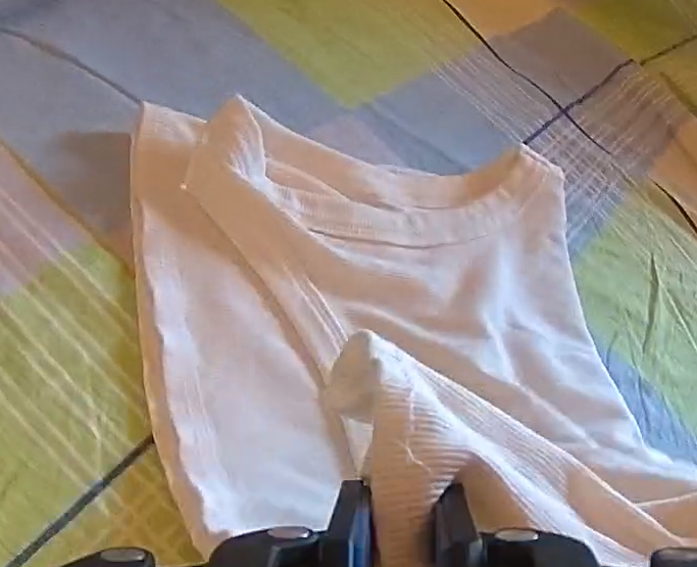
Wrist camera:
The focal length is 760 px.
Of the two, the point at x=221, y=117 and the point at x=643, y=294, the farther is the point at x=643, y=294.
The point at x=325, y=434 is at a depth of 10 inches.
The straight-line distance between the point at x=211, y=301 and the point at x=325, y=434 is 3 inches.
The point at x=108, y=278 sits 11 inches from the camera.
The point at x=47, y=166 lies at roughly 12 inches from the camera.
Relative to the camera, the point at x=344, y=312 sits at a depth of 12 inches.
